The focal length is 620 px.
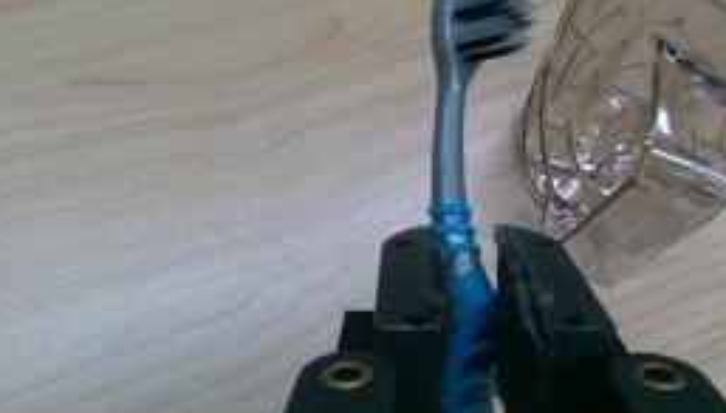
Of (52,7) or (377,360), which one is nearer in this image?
(377,360)

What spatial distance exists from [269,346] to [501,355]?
0.104 m

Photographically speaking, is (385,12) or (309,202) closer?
(309,202)

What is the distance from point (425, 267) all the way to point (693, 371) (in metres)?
0.039

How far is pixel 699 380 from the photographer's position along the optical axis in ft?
0.223

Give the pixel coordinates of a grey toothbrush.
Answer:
(456,117)

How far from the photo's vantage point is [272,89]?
226mm

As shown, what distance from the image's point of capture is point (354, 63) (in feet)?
0.767

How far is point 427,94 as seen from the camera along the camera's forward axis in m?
0.231

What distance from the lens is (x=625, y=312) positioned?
19.7 centimetres

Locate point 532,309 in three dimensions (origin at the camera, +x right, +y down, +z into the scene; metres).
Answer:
(0.024, 0.014, 0.083)

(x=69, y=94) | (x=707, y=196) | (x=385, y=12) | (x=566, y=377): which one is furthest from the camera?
(x=385, y=12)

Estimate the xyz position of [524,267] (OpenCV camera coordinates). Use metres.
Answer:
(0.025, 0.009, 0.092)

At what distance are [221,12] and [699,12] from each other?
0.171 metres

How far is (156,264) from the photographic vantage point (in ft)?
0.629

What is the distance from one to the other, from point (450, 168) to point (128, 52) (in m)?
0.166

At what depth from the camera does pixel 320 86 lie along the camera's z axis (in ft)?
0.748

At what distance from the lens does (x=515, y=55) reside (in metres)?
0.244

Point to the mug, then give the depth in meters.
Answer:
[713,74], 0.132 meters
